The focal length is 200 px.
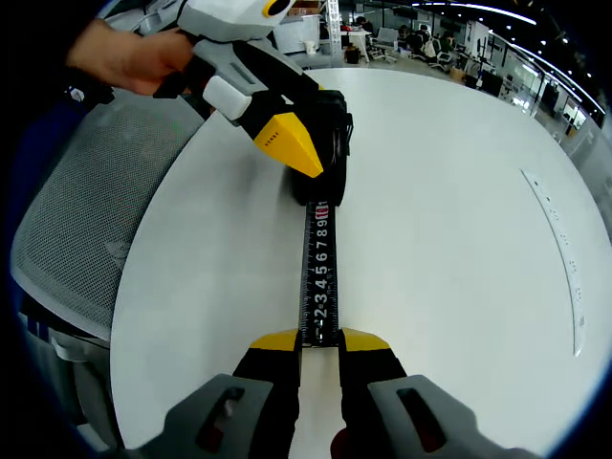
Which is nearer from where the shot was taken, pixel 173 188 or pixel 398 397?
pixel 398 397

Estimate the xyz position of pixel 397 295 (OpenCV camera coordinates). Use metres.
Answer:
(0.060, 0.043, 0.134)

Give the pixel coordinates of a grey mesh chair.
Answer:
(86, 209)

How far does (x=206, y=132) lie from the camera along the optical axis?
11.93 inches

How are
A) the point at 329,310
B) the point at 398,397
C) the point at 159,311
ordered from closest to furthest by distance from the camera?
the point at 398,397 < the point at 329,310 < the point at 159,311

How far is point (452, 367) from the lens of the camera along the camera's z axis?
0.098 meters

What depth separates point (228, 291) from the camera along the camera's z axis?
149 millimetres

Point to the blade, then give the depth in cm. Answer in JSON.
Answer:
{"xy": [319, 259], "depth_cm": 13.6}

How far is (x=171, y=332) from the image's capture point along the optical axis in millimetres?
133

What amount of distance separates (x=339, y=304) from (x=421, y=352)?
7.0 centimetres

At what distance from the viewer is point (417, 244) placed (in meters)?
0.151

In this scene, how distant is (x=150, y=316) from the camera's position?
141 millimetres

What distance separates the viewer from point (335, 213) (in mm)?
174

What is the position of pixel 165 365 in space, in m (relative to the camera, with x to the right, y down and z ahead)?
(-0.132, 0.117, 0.116)

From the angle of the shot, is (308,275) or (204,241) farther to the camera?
(204,241)

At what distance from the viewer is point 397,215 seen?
167mm

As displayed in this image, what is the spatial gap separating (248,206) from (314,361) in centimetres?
15.0

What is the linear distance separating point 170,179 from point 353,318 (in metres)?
0.303

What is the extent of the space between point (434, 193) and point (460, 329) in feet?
0.425
